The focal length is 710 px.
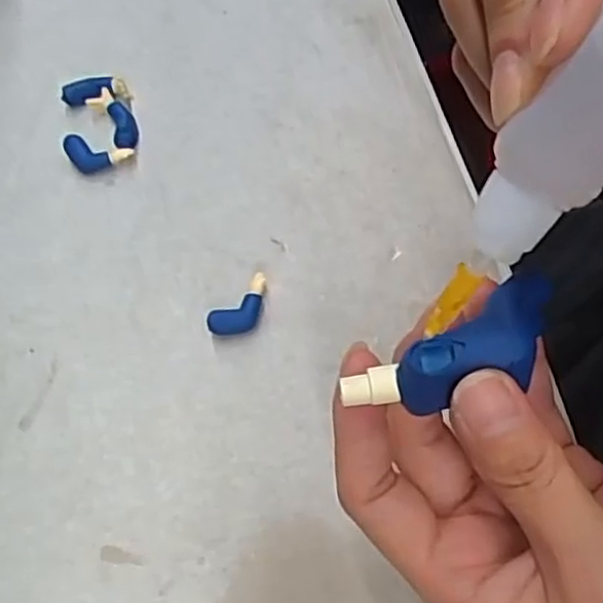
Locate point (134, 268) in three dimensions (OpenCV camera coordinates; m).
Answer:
(-0.064, -0.012, 0.281)

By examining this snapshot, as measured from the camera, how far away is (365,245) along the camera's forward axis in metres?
0.274

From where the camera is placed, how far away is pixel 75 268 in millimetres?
285

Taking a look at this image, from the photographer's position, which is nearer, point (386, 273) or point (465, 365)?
point (465, 365)

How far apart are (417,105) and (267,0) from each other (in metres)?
0.094

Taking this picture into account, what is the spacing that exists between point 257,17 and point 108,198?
0.369ft

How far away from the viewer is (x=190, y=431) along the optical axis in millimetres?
250

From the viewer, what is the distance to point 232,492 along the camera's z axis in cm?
23.9

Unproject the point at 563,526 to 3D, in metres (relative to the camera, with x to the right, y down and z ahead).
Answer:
(0.058, 0.050, 0.151)

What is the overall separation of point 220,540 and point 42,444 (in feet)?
0.237

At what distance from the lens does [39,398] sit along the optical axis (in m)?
0.261

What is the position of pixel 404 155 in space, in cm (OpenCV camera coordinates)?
(4.3, -6.0, 29.1)

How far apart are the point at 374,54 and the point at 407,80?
2.2cm

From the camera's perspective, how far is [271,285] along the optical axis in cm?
27.1

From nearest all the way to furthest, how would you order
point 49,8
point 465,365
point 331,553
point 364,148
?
point 465,365 < point 331,553 < point 364,148 < point 49,8

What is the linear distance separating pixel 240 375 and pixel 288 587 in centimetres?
7.5

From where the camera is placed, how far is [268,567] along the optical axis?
0.227 m

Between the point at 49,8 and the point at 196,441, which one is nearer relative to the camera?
the point at 196,441

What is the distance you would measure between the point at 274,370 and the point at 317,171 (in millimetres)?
89

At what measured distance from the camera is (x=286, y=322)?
26.4cm

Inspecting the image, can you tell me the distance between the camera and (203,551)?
231 mm

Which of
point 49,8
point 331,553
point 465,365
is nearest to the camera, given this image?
point 465,365

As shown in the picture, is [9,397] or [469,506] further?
[9,397]
